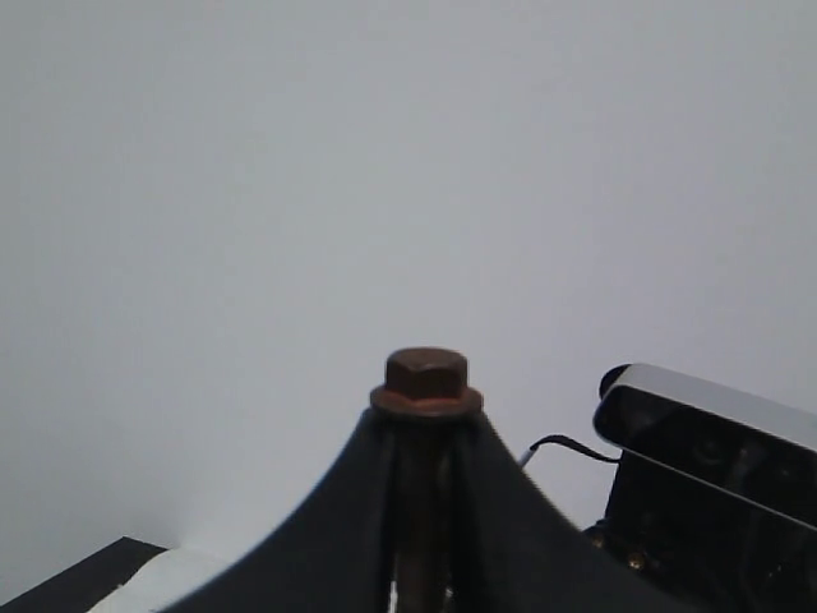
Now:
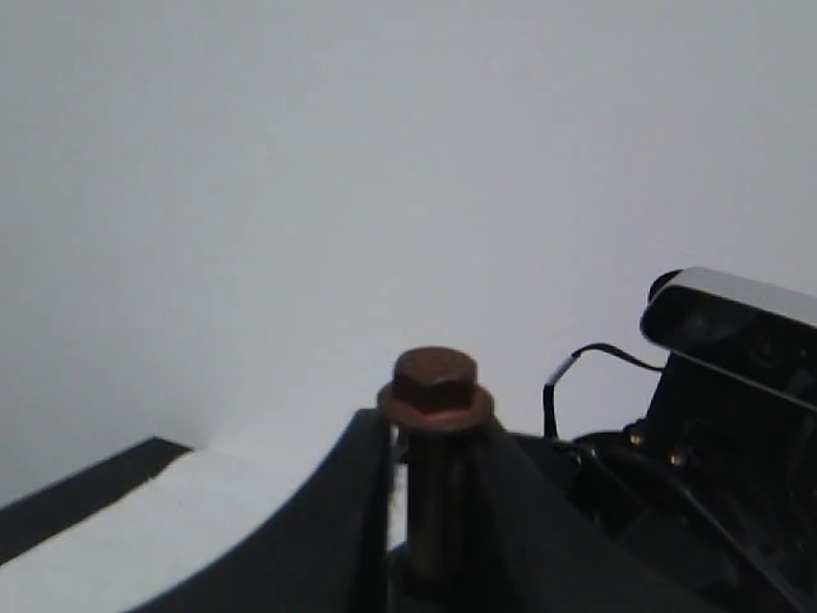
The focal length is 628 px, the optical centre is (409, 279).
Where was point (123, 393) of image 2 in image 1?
[94, 494]
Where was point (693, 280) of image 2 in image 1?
moved
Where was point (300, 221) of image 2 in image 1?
[273, 315]
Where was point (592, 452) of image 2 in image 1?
moved
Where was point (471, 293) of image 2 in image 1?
hidden
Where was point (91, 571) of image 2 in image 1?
out of view
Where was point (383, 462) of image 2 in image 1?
on the gripper
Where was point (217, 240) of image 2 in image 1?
[191, 336]
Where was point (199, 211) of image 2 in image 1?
[174, 308]
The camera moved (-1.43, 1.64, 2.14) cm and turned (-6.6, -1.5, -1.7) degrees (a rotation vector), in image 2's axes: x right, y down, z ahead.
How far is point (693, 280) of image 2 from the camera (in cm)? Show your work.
Match in image 1: it moved, so can't triangulate
Depth ≈ 20.8 cm
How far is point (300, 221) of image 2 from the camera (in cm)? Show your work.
Match in image 1: (273, 315)
Lens distortion: small
Without the rotation = (273, 315) rotated by (6.6, 1.5, 1.7) degrees = (290, 239)
Parallax in y = 239 - 221 = 18 px
Pixels from centre = 239 - 279 = -40 px
Depth = (focal length × move down - pixels from centre × move ahead) / parallax = (628 × 1.64 - (-40) × 2.14) / 18 = (1029.92 - (-85.6)) / 18 = 1115.52 / 18 = 62.0 cm
